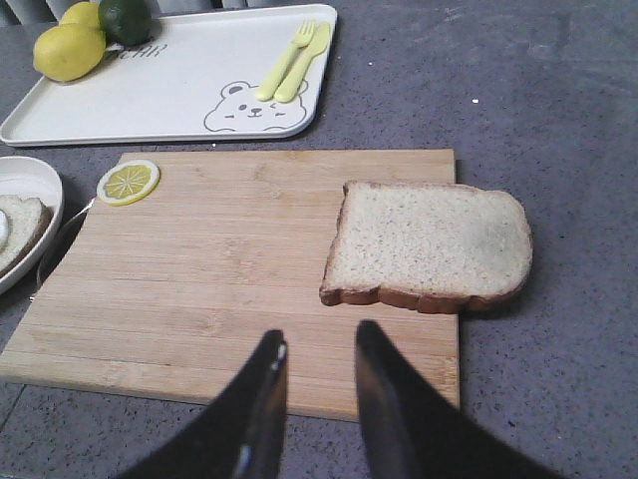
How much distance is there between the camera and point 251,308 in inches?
14.05

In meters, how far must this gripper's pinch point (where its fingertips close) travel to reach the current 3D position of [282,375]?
0.012

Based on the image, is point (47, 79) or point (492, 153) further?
point (47, 79)

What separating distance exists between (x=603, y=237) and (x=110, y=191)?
16.44 inches

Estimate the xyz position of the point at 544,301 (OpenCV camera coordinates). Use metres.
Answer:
(0.157, 0.051, 0.340)

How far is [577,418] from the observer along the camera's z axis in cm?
28.8

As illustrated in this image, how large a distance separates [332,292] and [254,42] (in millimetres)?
424

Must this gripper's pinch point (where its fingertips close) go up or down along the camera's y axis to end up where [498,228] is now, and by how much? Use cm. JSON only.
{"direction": "up", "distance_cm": 3.2}

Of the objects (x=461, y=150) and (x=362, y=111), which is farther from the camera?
(x=362, y=111)

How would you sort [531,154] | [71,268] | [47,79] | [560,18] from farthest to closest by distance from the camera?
[47,79] > [560,18] > [531,154] > [71,268]

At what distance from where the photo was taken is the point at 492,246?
0.338m

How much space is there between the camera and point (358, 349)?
109mm

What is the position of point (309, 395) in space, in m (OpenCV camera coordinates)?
(-0.004, 0.105, 0.308)

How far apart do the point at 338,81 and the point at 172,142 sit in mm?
196

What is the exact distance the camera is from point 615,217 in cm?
37.6

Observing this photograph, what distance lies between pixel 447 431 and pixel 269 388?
0.038 metres

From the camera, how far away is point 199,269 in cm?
38.7

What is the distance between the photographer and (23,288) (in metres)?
0.418

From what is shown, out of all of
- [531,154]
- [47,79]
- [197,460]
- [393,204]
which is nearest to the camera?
[197,460]

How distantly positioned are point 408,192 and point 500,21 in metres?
0.330

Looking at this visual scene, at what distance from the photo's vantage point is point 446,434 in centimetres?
7.0

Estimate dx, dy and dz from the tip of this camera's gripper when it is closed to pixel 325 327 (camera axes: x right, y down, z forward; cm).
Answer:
(0.4, 3.7, 22.1)

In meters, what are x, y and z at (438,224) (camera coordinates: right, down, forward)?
(0.089, -0.003, 0.358)

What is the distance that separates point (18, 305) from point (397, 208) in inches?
12.51

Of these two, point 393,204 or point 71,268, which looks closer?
point 393,204

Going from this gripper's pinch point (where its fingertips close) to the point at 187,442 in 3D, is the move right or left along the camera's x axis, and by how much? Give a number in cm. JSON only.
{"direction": "left", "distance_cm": 2.1}

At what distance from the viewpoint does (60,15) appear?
0.800m
